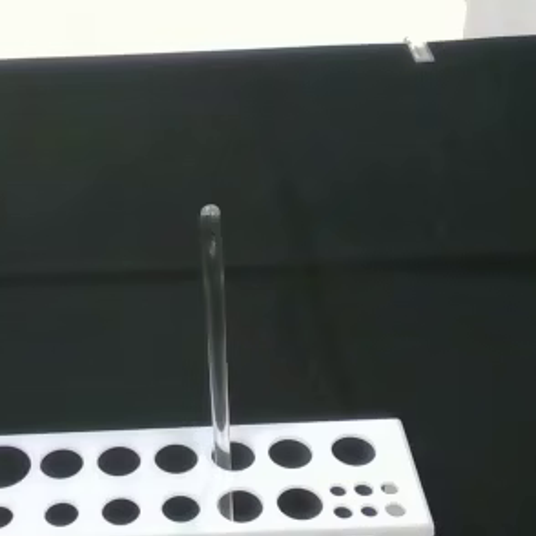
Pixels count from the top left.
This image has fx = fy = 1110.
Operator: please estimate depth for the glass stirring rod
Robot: about 44.6 centimeters
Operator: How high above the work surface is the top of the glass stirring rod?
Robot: about 24.3 centimeters
